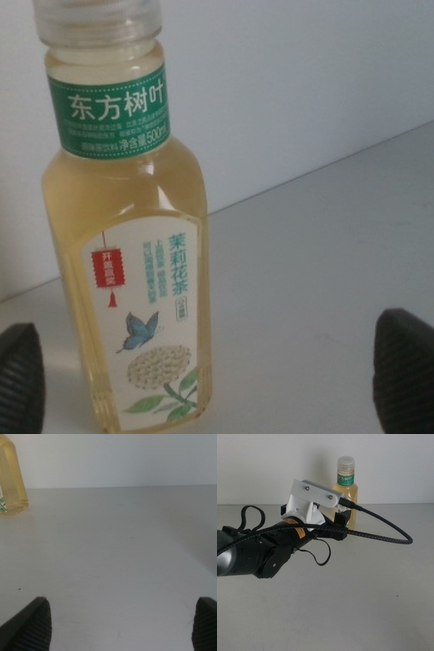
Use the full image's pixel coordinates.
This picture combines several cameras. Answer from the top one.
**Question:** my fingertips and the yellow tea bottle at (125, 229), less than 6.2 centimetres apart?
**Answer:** No

